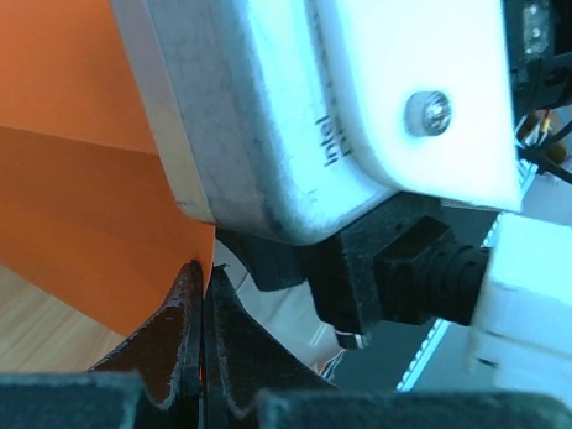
Give me the range from the camera to the point at (346, 370). I need it in centimeters. Leave out the unit. 40.8
Which one is closer to the lens, the point at (547, 40) or the point at (226, 296), in this image? point at (226, 296)
between the point at (430, 361) and the point at (158, 37) which is further from camera point at (430, 361)
Estimate the camera's range to the point at (461, 4). I need it in centimeters. Leave out the unit. 6.8
depth from camera for the point at (344, 147)
I need it in centimeters. Leave out the unit. 6.2
Work out how far the point at (547, 40) is from the point at (344, 147). I need it in centimeters. Leave out the unit. 10.2
